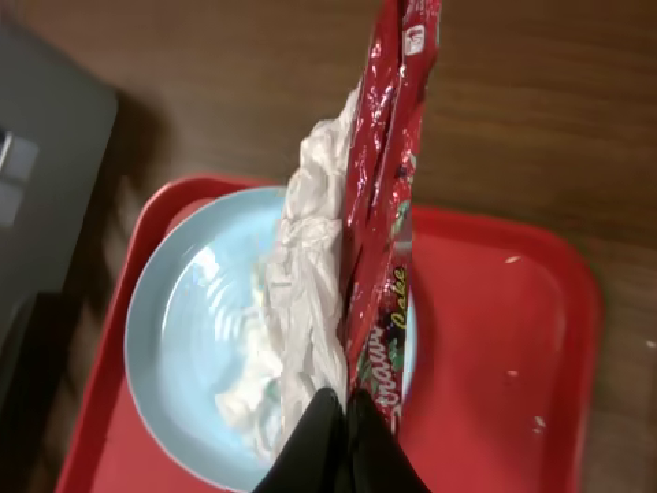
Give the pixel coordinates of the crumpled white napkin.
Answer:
(307, 260)

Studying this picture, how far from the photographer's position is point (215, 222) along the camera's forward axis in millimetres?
297

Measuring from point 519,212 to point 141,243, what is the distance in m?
0.256

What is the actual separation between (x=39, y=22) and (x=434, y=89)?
13.25 inches

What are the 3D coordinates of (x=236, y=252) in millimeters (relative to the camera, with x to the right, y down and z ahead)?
(-61, 4, 296)

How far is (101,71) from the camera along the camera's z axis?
359mm

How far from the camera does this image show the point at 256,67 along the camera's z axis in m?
0.337

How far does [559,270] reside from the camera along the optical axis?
0.870 feet

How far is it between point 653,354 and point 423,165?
0.591 feet

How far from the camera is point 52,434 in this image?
1.004 feet

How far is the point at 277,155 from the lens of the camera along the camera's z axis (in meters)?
0.320

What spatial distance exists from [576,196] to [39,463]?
1.307 feet

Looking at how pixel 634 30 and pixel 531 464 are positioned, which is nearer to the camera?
pixel 531 464

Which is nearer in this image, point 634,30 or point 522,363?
point 522,363

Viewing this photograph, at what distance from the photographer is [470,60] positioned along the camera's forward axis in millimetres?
310

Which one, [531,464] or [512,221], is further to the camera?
[512,221]

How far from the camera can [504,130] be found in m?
0.296

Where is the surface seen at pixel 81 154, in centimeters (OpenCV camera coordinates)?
(-17.8, -6.7, 32.4)
